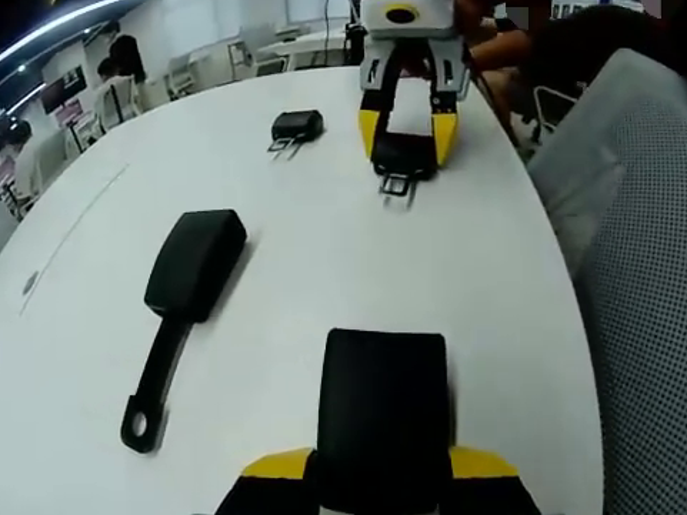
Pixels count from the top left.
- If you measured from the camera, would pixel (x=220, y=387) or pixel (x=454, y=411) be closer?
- pixel (x=454, y=411)
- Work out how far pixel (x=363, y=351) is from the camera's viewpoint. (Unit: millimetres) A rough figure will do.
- 109 mm
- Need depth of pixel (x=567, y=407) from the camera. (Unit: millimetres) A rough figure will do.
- 106 mm
